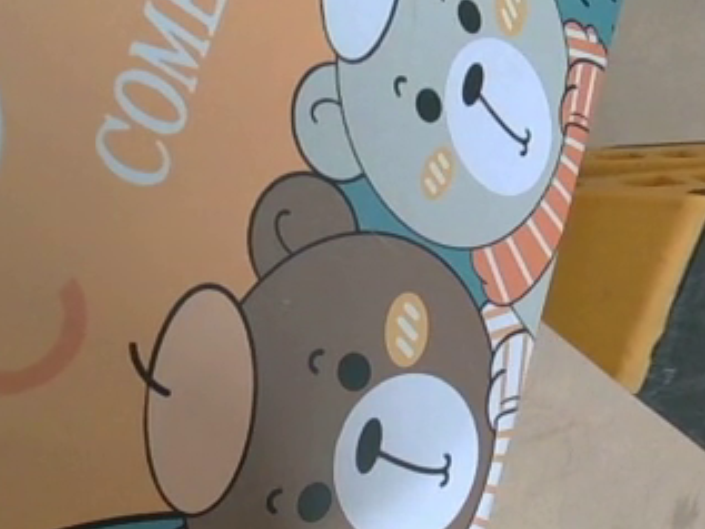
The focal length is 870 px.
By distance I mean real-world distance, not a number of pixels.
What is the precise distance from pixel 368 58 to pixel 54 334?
45mm

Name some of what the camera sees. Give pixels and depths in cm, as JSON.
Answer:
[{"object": "lid", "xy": [74, 245], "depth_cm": 7.7}]

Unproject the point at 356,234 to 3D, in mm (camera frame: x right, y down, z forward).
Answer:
(1, -3, 99)

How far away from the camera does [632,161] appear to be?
171mm

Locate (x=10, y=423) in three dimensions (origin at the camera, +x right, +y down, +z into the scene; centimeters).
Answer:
(-2.8, 1.3, 7.4)

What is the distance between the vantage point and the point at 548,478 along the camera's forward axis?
0.854 feet

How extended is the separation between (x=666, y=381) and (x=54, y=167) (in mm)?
107

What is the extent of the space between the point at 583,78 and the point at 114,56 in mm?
74

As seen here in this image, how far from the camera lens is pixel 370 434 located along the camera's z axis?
0.102 m

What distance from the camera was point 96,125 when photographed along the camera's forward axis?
0.078m

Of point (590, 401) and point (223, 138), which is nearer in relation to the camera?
point (223, 138)

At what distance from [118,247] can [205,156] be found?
0.012 m

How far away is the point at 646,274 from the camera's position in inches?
5.45

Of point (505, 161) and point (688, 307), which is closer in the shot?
point (505, 161)

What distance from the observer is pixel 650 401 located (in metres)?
0.144

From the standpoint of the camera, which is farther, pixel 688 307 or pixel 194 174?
pixel 688 307

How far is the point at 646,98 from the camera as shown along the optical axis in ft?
0.940

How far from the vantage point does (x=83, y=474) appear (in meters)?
0.078
